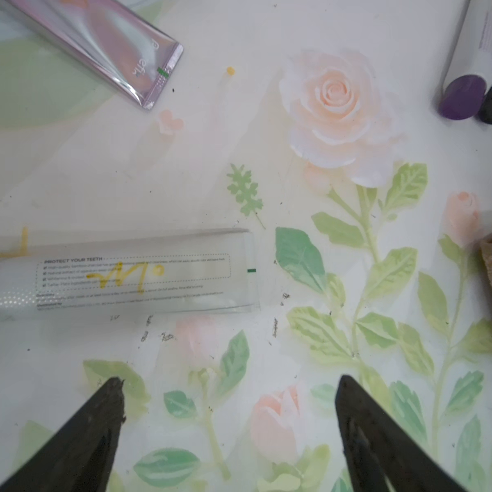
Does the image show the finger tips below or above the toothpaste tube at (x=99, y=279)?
Below
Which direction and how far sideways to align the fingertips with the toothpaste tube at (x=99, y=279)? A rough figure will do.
Left: 0.07 m
